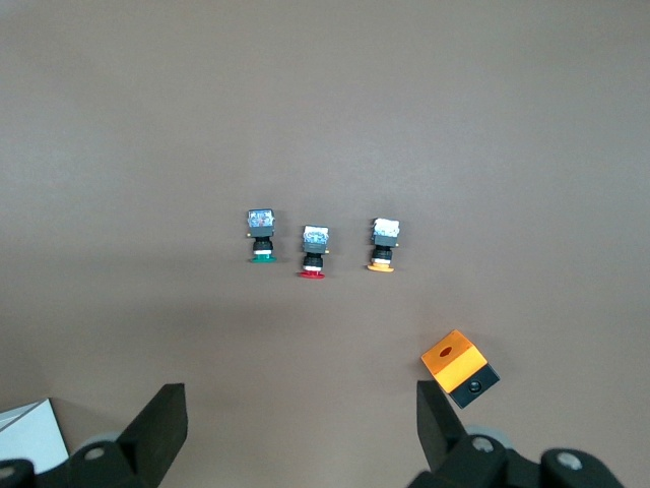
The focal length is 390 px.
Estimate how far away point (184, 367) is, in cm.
61.5
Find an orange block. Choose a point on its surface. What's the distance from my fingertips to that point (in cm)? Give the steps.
Where the fingertips would meet: pixel (301, 388), depth ≈ 16.4 cm
Orange block: pixel (454, 358), depth ≈ 54.7 cm
Ahead = object depth − fingertip depth = 54.7 − 16.4 = 38.3 cm
Right of the fingertips ≈ 18.8 cm
Down from the fingertips ≈ 9.8 cm
Total distance = √(ahead² + right² + down²) = √(38.3² + 18.8² + 9.8²) = 43.8 cm
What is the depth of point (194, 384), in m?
0.618
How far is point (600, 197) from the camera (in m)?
0.596
